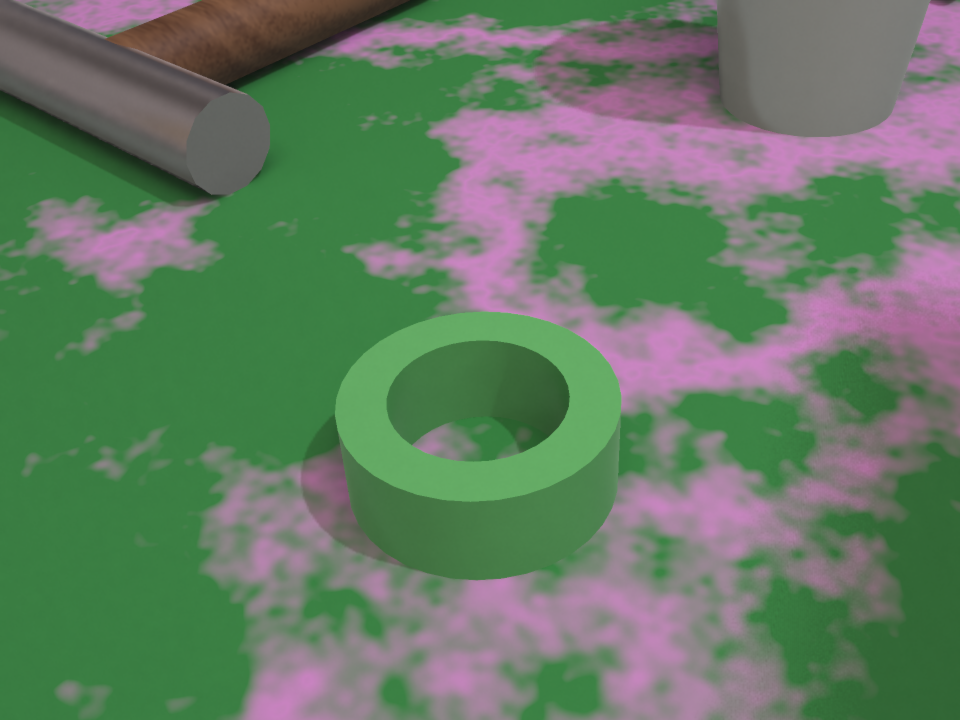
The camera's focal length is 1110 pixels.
From where this photo was taken, how far away is the spot at (717, 144) in inches?
11.7
Need depth of the spot at (385, 492) from the camera. (Unit: inches)
7.1
The spot at (523, 289) — depth in inches?
9.9
Is the spot at (42, 481) nearer the camera than the spot at (43, 34) is? Reply YES or NO.
YES
How far back from the lens is the spot at (580, 543) in inches?
7.5
What distance is the spot at (257, 154) from the camera at in inches?
11.5
